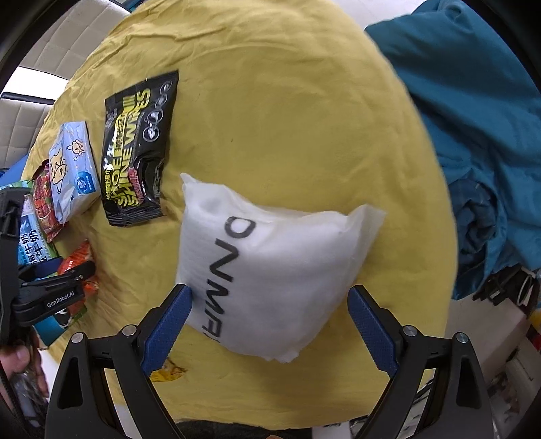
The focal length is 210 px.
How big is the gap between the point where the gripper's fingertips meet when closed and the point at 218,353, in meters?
0.107

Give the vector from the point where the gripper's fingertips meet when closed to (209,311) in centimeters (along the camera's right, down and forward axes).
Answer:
(-3.6, 1.2, -1.5)

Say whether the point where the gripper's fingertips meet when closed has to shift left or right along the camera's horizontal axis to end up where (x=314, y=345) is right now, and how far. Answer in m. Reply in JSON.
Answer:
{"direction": "right", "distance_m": 0.037}

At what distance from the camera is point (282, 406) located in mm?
200

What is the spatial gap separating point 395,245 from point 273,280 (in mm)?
83

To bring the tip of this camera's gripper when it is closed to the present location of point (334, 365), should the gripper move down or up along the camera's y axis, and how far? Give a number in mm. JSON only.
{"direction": "down", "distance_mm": 92}

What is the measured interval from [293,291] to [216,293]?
4.1 centimetres

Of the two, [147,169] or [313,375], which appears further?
[313,375]

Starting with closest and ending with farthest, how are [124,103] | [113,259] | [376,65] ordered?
[376,65] < [124,103] < [113,259]

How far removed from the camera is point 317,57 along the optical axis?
0.089 metres

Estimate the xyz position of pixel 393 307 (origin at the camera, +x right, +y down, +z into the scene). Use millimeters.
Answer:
(94, 58, 129)

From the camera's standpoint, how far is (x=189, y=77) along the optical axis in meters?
0.107

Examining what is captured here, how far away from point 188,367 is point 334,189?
24.1cm

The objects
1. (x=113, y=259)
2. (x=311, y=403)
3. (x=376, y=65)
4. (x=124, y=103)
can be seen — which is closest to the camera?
(x=376, y=65)

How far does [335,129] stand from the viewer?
102mm

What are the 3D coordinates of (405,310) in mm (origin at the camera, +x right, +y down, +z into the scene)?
(107, 63, 128)

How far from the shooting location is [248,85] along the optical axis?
0.103 m

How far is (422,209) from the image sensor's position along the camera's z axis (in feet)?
0.353

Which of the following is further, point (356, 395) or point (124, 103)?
point (356, 395)

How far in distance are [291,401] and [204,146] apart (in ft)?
0.935

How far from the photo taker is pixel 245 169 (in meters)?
0.122

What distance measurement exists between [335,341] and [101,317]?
29.6 centimetres

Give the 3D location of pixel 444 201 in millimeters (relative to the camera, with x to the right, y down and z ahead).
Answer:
(130, -21, 112)

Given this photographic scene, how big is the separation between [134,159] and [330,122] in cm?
12.6

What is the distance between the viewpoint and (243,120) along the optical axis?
0.112m

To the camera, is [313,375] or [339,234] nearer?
[339,234]

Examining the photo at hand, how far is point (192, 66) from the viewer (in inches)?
4.07
